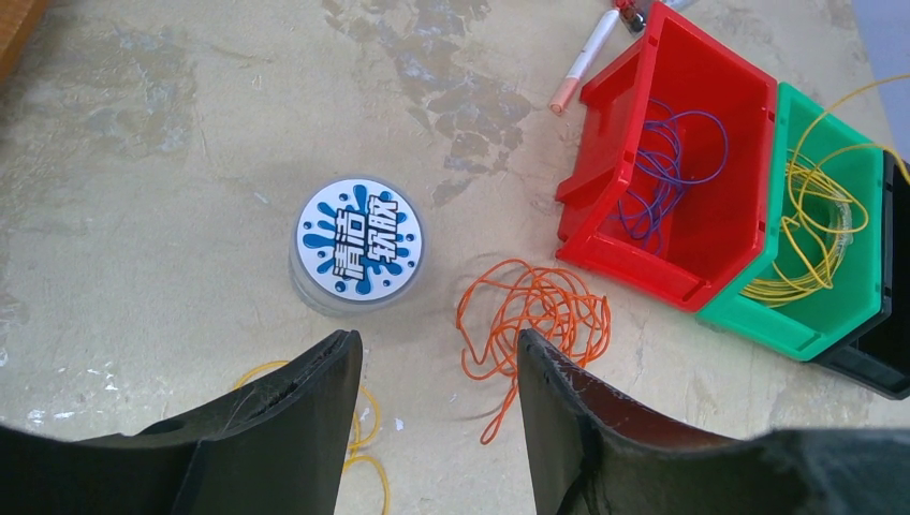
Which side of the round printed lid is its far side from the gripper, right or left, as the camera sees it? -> Left
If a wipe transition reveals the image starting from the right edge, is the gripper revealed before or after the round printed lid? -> Before
